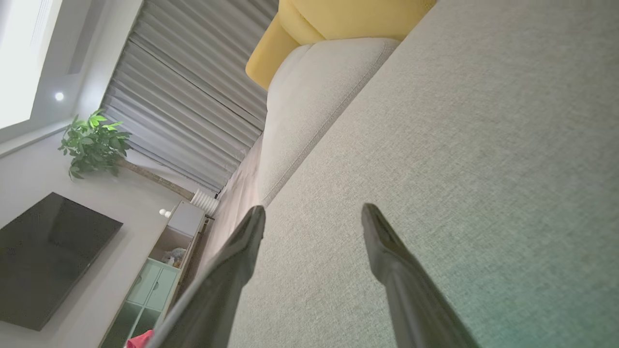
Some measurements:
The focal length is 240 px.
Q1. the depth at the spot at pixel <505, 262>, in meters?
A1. 0.117 m

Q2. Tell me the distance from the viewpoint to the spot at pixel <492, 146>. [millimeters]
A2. 150 mm

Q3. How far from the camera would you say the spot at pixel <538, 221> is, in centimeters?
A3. 11.4 cm

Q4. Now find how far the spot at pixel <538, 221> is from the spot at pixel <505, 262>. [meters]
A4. 0.026 m

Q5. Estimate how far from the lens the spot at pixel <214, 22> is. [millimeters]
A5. 2976 mm

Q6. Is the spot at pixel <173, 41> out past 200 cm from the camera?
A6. yes

